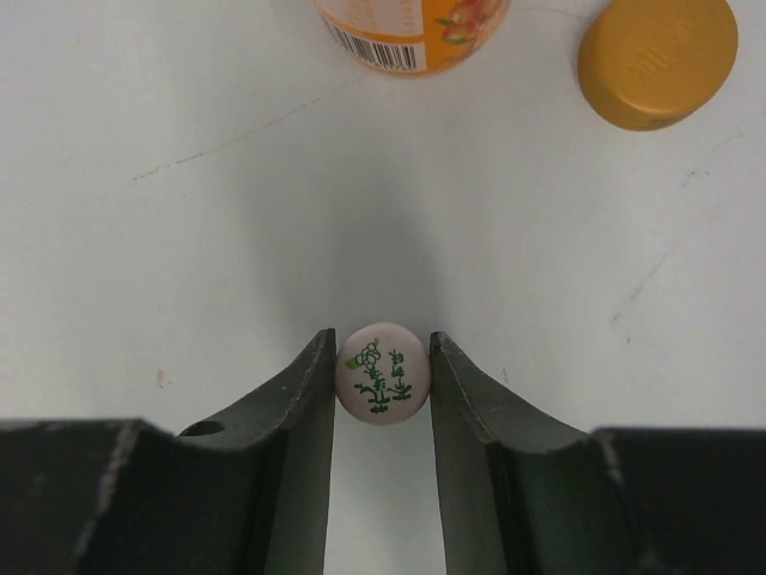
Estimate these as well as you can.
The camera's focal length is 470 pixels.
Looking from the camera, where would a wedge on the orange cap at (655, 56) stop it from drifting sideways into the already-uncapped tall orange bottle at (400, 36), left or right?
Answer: left
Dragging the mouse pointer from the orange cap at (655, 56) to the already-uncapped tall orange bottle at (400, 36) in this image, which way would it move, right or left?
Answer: left
